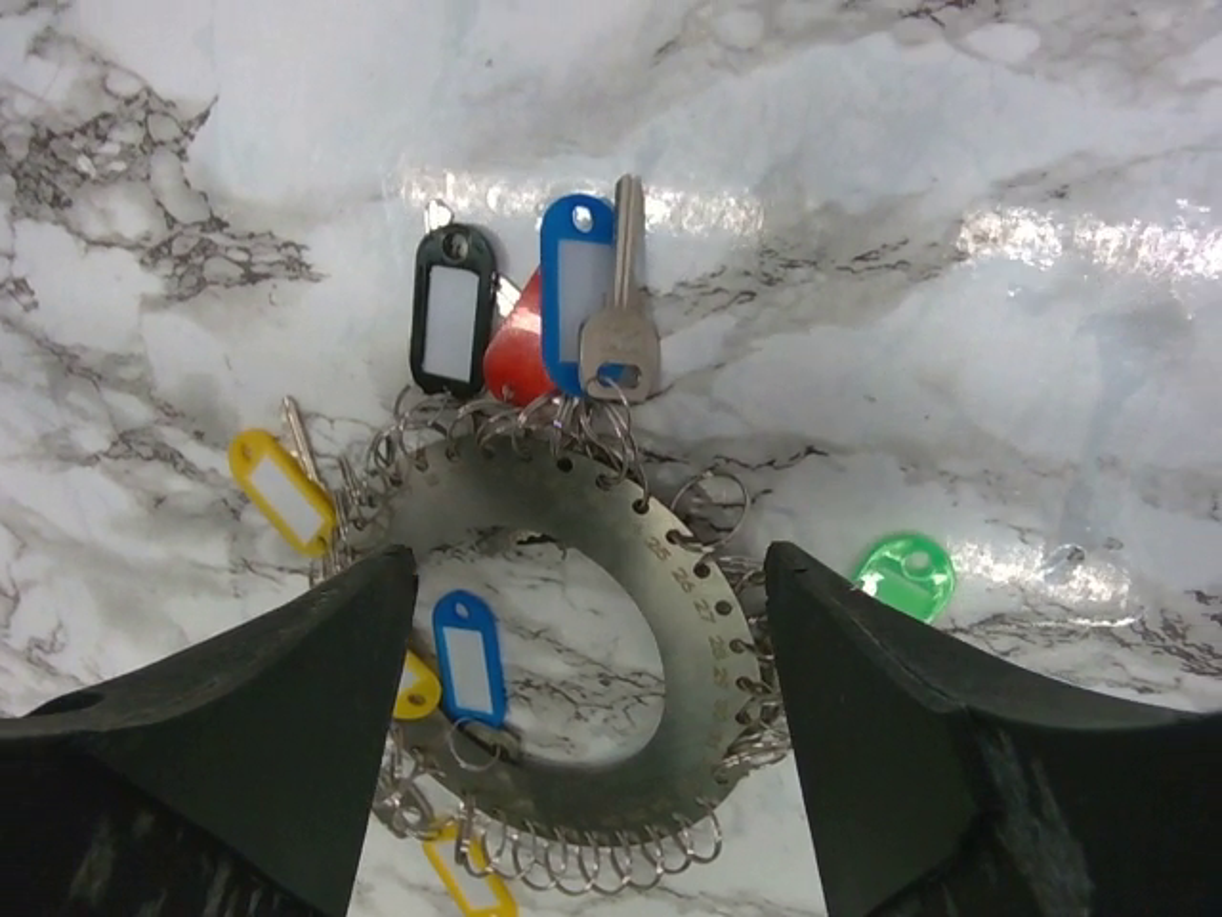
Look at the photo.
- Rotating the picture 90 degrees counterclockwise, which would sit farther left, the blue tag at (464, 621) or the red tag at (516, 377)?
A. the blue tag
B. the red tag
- B. the red tag
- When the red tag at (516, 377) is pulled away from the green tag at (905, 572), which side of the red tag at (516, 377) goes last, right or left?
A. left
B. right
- B. right
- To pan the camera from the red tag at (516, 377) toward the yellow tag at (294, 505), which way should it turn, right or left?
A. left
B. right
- A. left
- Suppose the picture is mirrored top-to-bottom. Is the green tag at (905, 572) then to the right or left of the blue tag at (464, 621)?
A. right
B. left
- A. right
